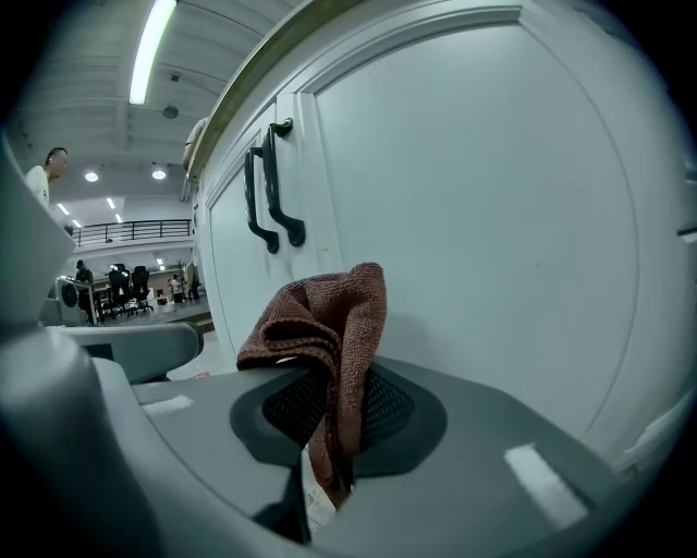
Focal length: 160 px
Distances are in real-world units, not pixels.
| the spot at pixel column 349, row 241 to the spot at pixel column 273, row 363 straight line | 0.085 m. |
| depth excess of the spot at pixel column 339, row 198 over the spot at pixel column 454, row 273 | 0.030 m. |
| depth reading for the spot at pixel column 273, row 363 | 0.079 m. |
